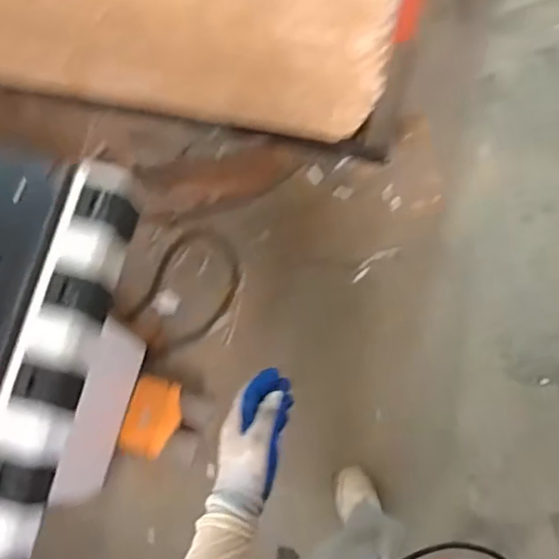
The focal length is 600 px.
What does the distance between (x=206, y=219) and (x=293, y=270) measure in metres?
0.292

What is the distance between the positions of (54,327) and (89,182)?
185 mm

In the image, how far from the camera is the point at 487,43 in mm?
2014

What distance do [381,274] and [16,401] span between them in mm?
1199

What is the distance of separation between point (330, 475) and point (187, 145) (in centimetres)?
105.9

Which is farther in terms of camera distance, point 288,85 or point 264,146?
point 264,146

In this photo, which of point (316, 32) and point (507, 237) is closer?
point (316, 32)

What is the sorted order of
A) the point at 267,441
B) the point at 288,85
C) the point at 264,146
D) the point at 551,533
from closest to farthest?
the point at 267,441
the point at 288,85
the point at 551,533
the point at 264,146

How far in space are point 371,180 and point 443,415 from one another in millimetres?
715

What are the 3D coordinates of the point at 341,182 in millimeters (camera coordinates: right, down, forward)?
(185, -281, 1819)

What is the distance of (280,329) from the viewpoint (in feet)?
5.899

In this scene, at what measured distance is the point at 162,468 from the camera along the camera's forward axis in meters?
1.585

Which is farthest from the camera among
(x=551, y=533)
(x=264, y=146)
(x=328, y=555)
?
(x=264, y=146)

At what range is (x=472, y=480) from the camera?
1529 mm

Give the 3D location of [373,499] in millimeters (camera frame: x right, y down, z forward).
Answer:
(239, 558, 1462)

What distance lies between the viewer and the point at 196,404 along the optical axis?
1.652 metres

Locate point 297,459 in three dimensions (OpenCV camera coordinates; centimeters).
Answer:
(5.2, 53.5, 173.4)

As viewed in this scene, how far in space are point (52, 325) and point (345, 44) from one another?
2.155 feet

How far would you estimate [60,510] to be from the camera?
1.514 meters

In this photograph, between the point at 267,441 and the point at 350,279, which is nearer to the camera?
the point at 267,441

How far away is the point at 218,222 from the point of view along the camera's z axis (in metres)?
1.835

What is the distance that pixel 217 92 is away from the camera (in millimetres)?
1189

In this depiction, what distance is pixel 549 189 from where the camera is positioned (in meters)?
1.694
